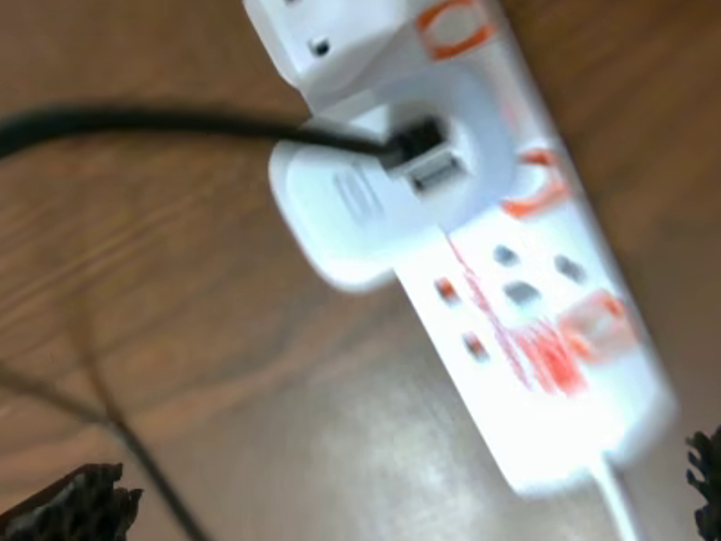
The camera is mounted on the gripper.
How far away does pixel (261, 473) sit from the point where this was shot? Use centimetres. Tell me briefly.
Pixel (261, 473) sits 25.4 cm from the camera.

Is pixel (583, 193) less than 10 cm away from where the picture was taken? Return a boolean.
false

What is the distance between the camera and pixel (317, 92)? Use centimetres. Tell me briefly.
Looking through the camera, pixel (317, 92) is about 18.4 cm away.

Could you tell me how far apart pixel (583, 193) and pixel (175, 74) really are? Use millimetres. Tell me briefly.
Pixel (583, 193) and pixel (175, 74) are 155 mm apart.

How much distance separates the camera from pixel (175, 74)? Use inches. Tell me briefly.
The distance from the camera to pixel (175, 74) is 8.7 in.

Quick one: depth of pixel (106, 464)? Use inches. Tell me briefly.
The distance from the camera to pixel (106, 464) is 10.5 in.

